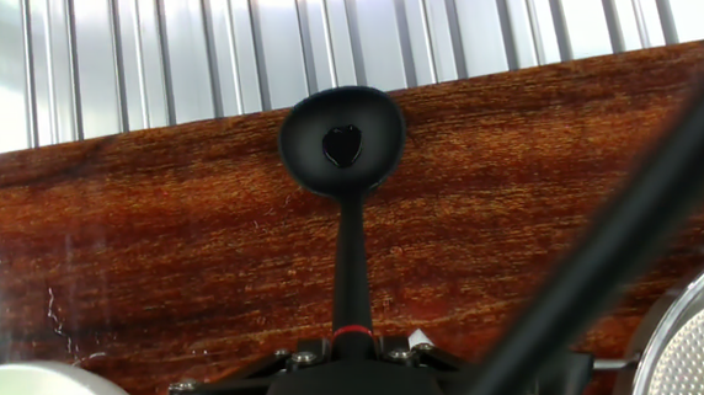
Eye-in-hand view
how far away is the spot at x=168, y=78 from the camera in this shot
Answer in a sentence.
The camera depth at the spot at x=168, y=78 is 0.470 metres.

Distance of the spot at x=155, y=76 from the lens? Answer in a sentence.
The camera depth at the spot at x=155, y=76 is 0.471 metres.

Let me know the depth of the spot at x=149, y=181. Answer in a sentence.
The depth of the spot at x=149, y=181 is 0.458 metres.

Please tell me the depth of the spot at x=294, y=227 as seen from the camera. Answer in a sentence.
The z-distance from the camera to the spot at x=294, y=227 is 0.441 metres.

